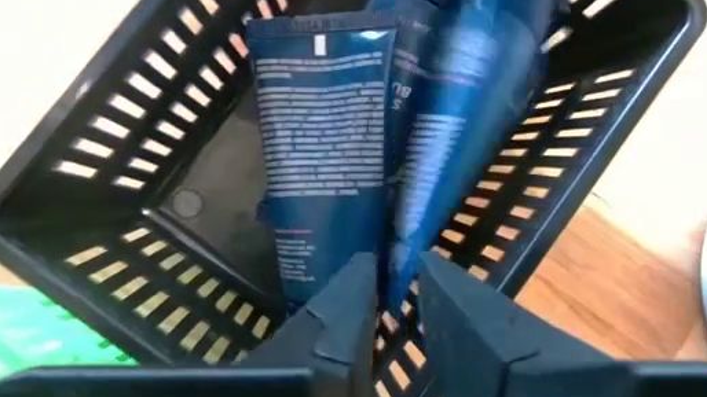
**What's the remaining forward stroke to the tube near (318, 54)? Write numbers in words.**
three centimetres

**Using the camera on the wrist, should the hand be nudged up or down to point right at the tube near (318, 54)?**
up

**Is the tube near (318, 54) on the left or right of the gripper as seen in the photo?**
left

